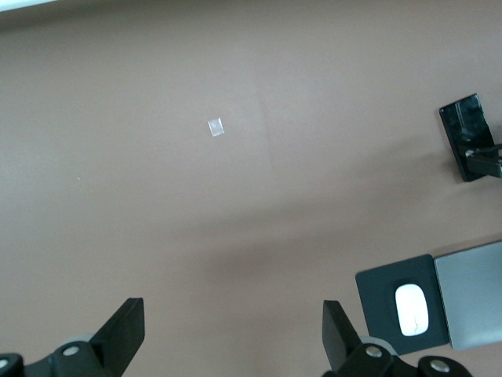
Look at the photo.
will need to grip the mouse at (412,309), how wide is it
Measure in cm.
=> around 6.0 cm
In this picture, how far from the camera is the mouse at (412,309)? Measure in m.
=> around 0.618 m
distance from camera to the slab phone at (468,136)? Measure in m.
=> around 0.582 m
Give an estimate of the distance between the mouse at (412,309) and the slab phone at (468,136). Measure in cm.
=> around 36.1 cm
